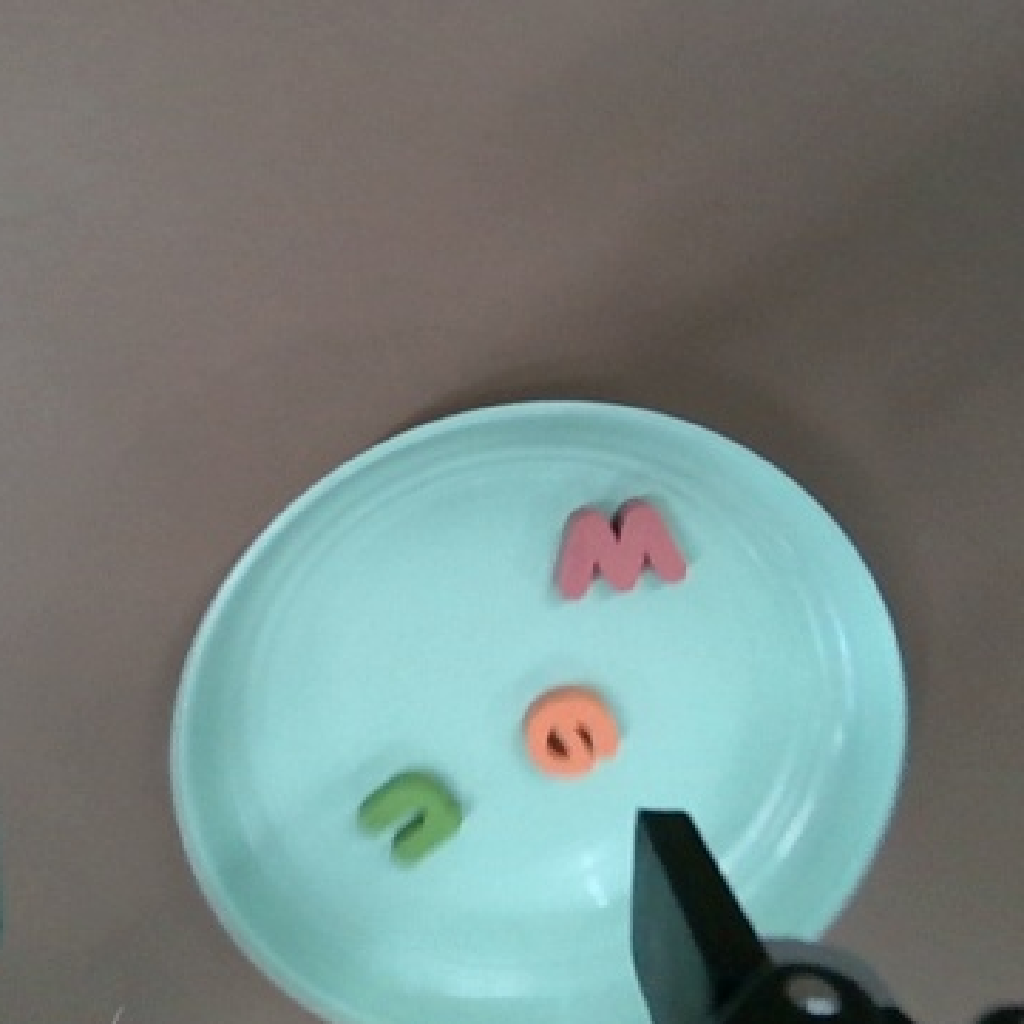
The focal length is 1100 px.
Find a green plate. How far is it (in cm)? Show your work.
Location: (333, 659)
Edge pixels: (230, 931), (840, 531)
Apparent size = √((840 − 230)² + (931 − 531)²) = 729 px
Actual size ≈ 19.7 cm
Distance from the camera = focal length × actual size / apparent size = 1100 × 19.7 / 729 = 29.7 cm
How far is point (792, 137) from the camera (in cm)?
28.2
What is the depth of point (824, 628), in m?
0.30
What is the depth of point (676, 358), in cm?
29.5
